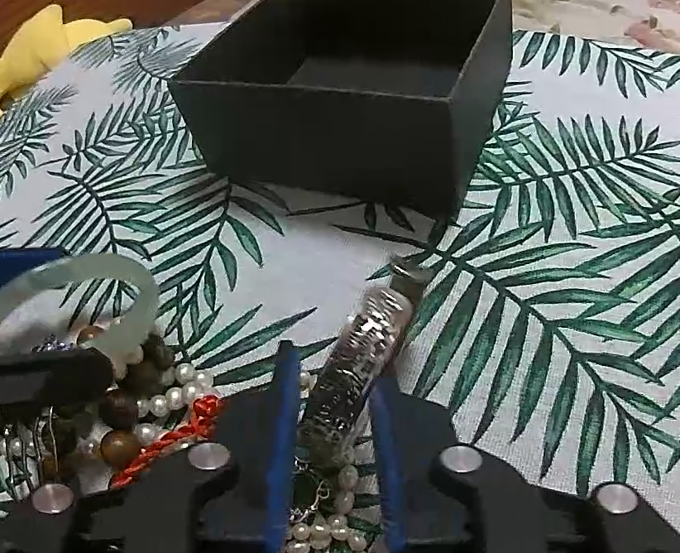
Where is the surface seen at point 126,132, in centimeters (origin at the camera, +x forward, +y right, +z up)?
(29.6, -13.6, 9.0)

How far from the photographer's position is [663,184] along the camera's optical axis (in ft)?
0.614

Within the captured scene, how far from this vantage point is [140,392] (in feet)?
0.541

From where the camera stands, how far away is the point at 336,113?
178 millimetres

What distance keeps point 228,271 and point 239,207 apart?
3.8cm

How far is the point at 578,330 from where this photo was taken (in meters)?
0.159

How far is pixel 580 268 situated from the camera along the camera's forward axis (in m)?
0.173

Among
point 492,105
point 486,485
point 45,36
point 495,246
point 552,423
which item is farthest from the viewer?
point 45,36

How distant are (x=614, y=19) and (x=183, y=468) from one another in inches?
42.57

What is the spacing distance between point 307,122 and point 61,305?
5.58 inches

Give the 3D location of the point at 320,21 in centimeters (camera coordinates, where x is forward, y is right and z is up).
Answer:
(27.8, -1.1, 15.2)

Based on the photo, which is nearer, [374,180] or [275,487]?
[275,487]

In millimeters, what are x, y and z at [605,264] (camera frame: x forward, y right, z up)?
(172, 99, 3)

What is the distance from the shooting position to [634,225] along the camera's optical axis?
0.586ft

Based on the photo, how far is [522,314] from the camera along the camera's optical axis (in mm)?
168

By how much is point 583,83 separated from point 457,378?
0.600 ft

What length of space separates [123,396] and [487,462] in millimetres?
124

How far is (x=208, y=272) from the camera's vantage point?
0.208m

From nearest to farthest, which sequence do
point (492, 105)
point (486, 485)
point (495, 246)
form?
point (486, 485) < point (495, 246) < point (492, 105)

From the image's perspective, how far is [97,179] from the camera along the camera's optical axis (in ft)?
0.888

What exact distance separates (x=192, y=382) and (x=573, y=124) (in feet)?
0.667

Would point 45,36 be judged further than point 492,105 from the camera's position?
Yes

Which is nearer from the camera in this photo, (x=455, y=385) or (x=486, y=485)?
(x=486, y=485)
